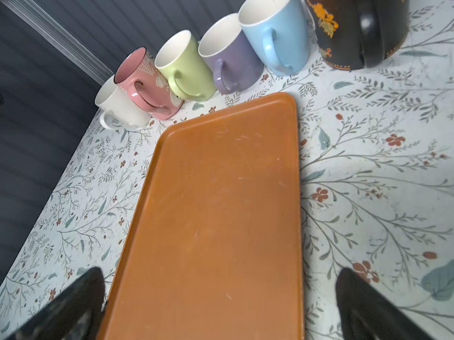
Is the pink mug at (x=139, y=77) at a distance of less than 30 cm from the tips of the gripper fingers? Nope
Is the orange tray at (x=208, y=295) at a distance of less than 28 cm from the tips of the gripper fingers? Yep
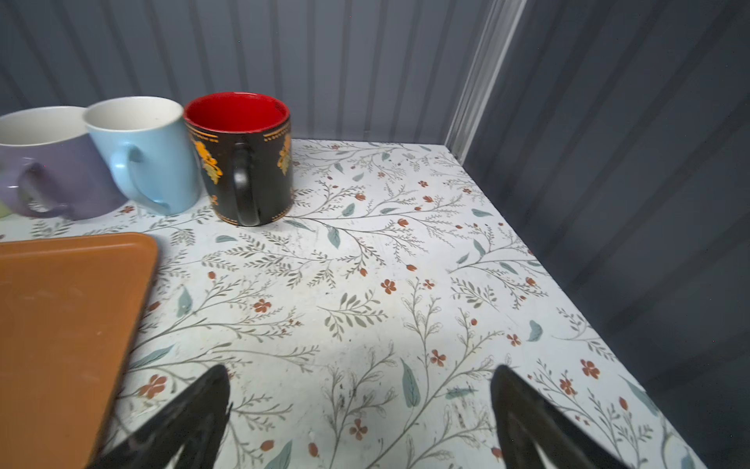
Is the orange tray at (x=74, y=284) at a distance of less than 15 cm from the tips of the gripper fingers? Nope
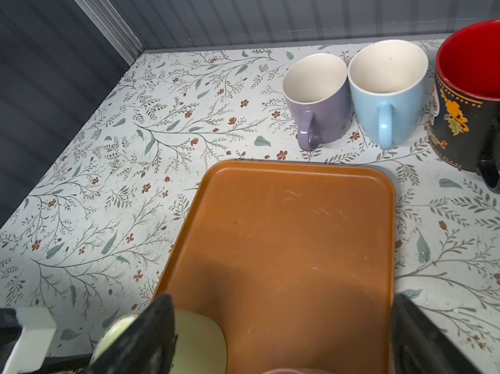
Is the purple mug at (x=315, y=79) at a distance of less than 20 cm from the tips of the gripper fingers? Nope
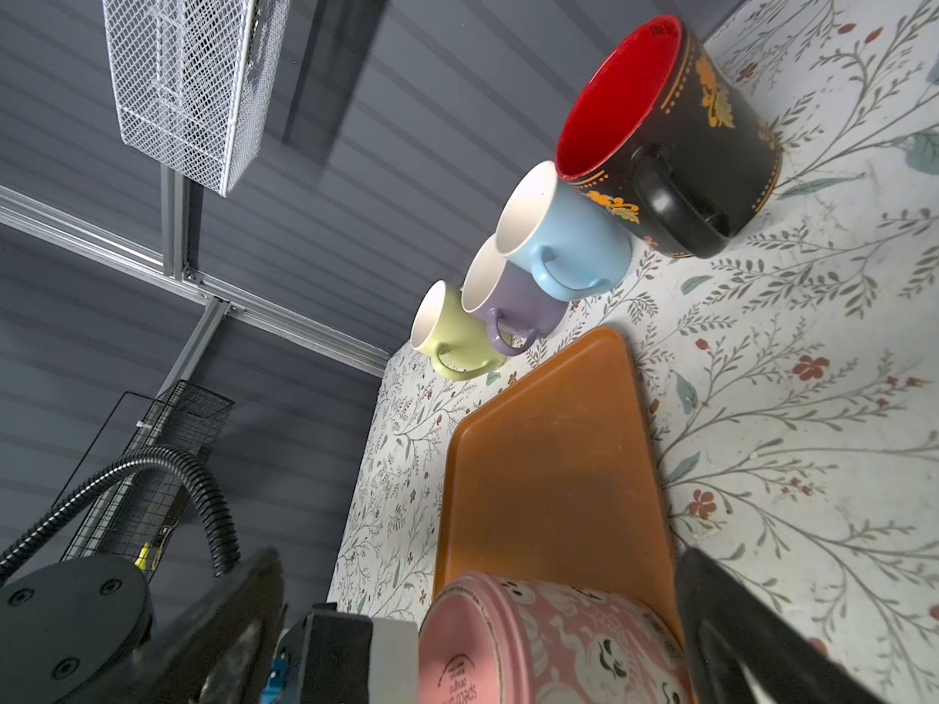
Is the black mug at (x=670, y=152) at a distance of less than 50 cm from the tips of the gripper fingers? Yep
